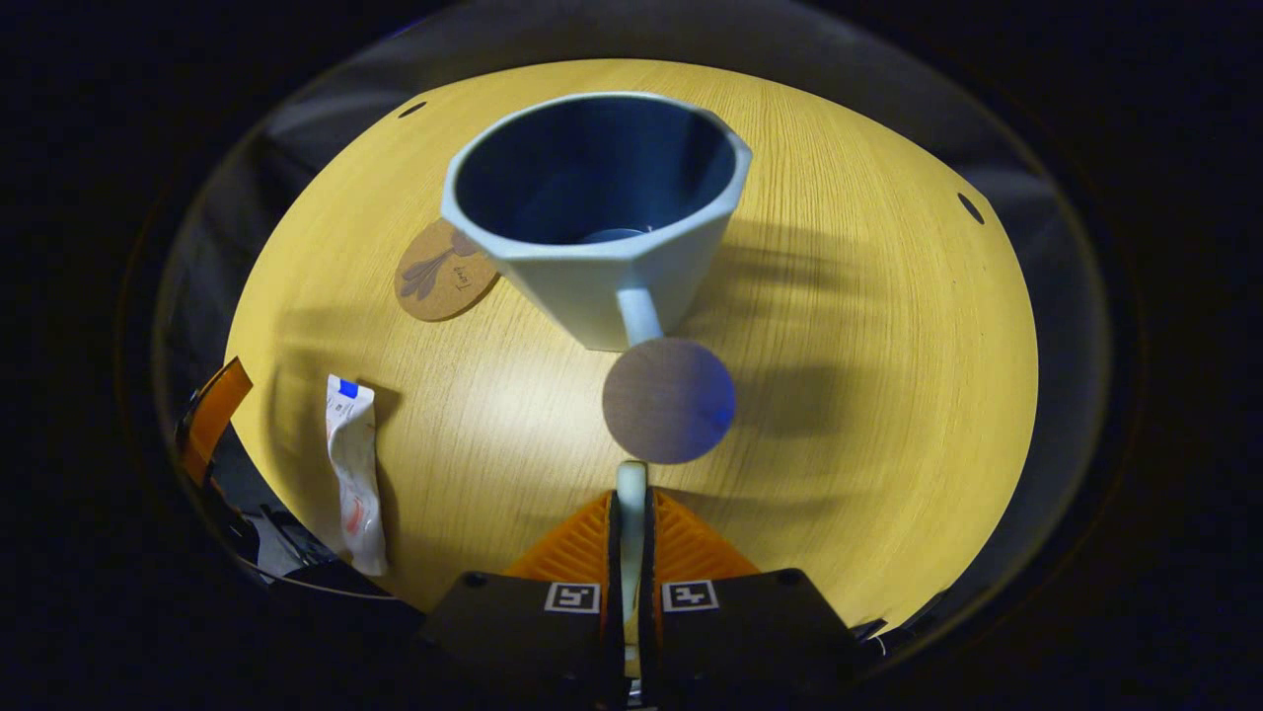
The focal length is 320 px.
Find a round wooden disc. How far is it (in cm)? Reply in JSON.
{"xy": [670, 400], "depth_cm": 3.9}
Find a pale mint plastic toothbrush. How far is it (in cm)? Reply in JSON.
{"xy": [630, 484], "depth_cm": 11.8}
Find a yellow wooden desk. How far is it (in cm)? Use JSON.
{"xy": [868, 395], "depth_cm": 12.2}
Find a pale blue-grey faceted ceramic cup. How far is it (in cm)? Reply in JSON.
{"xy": [592, 207], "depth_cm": 11.1}
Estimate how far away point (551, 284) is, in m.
0.057
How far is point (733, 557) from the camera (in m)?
0.079
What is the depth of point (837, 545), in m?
0.109
